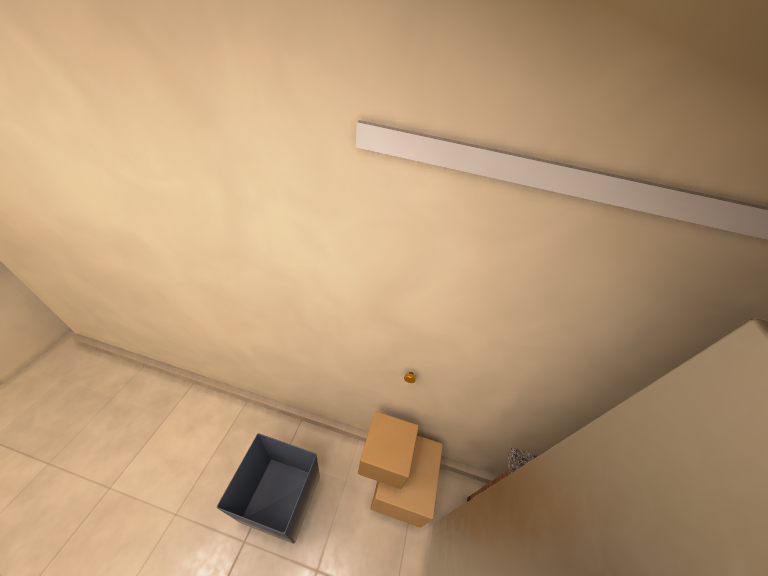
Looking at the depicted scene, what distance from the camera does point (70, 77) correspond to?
0.892 metres

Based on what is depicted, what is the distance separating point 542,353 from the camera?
3.732 ft

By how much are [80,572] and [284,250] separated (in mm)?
2074

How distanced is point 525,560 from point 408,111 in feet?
3.971

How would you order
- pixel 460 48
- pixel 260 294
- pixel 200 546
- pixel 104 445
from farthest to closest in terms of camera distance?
pixel 104 445 > pixel 200 546 > pixel 260 294 > pixel 460 48

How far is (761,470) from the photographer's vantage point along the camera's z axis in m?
0.377

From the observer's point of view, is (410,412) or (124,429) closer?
(410,412)

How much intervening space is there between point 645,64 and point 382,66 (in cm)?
50.6

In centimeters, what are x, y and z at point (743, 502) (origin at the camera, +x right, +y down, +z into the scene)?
(46.3, 27.6, 38.6)

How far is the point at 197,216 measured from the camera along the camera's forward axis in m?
1.143

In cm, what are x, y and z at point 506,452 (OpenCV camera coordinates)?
(72.8, 97.8, 178.0)

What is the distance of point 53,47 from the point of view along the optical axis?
0.843 m

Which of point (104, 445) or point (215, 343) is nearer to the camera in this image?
point (215, 343)

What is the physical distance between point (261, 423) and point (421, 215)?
2.026m

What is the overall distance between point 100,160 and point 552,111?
145.8 centimetres

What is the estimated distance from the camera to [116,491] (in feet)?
5.953

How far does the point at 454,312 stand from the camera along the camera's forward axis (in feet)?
3.666

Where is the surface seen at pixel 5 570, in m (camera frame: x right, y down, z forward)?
(-1.949, 1.455, 1.543)

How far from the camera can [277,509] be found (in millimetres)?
1835

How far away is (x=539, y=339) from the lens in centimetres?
109.3

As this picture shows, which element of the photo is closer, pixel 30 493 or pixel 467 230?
pixel 467 230

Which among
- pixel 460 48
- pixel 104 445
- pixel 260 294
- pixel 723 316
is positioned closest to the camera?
pixel 460 48

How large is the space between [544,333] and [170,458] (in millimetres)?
2367
